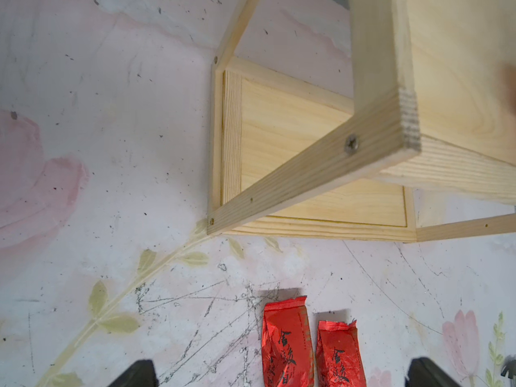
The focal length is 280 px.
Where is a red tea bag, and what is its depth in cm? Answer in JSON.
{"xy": [288, 360], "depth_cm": 27.5}
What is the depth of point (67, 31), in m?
0.245
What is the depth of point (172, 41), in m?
0.291
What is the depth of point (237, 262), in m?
0.291
